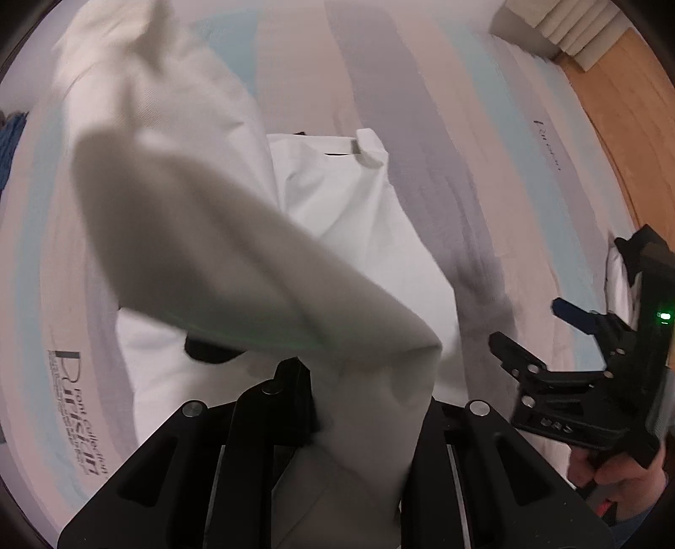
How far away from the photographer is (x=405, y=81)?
1.178 ft

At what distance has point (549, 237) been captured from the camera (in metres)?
0.328

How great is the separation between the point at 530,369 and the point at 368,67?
504 millimetres

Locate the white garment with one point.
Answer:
(202, 236)

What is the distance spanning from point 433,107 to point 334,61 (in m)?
0.194

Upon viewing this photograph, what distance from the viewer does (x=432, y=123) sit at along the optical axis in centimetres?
35.1

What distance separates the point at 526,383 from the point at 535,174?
1.411 ft

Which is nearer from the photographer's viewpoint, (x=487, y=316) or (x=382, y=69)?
(x=487, y=316)

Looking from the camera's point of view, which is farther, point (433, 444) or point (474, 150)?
point (474, 150)

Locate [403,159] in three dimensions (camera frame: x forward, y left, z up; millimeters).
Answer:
(325, -94, 166)

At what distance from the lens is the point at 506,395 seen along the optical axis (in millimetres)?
272

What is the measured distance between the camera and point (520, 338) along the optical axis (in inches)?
11.39

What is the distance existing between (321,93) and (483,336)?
16.53 inches

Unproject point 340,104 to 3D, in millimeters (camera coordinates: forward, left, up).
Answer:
(335, -9, 267)

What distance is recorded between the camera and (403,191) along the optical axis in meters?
0.308

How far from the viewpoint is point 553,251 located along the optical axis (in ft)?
1.060

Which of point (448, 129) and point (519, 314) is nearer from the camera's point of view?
point (519, 314)

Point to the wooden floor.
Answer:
(613, 91)

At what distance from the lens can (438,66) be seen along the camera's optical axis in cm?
37.8
